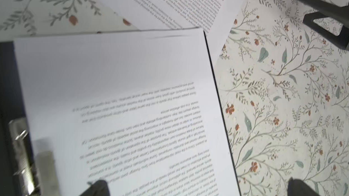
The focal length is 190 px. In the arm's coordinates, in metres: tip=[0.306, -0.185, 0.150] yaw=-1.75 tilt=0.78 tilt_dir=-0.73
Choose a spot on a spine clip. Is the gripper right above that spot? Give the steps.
Spine clip: pixel (25, 163)
Going straight down, the gripper lands at: (142, 150)
Offset right in the image ≈ -0.103 m
Offset up in the image ≈ -0.003 m
Image right, in the arm's axes = (cos(yaw), sin(yaw)) = (cos(-1.75), sin(-1.75)) = (-0.178, -0.984)
Image up, in the arm's axes = (-sin(yaw), cos(yaw)) = (0.984, -0.178)
Move = offset right × image right + offset up × image up = -0.103 × (-0.178, -0.984) + (-0.003) × (0.984, -0.178) = (0.015, 0.102) m
Goal = tip + move = (0.306, -0.185) + (0.015, 0.102) = (0.321, -0.083) m
Distance to move = √(0.015² + 0.102²) = 0.103 m
Lined up (within 0.02 m)? 0.103 ≥ 0.02, so no
